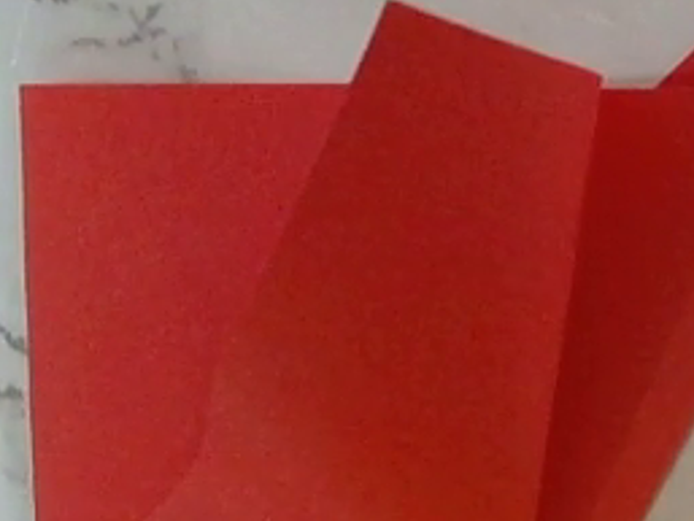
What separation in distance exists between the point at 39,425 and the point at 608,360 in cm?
7.5

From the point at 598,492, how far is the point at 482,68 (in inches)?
1.29

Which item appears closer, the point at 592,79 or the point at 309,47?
the point at 592,79

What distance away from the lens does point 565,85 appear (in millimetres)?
73

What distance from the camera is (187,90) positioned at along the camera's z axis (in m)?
0.10

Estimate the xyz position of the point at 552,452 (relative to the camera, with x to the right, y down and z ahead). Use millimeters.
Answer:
(16, 15, 81)

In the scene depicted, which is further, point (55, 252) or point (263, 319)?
point (55, 252)

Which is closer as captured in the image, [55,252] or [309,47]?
[309,47]

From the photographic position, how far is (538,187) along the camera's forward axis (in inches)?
3.01

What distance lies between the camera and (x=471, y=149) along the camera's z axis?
0.08 metres

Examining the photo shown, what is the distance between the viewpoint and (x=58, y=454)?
0.12 metres

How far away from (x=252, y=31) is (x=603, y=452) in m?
0.05

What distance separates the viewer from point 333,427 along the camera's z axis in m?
0.09

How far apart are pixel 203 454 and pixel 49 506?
30 millimetres

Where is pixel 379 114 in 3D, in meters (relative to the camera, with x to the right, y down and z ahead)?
(0.003, -0.012, 0.085)

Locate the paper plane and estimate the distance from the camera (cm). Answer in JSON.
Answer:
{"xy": [425, 338], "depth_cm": 8.5}

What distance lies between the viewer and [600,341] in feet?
0.25

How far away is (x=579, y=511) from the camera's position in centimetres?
8.0
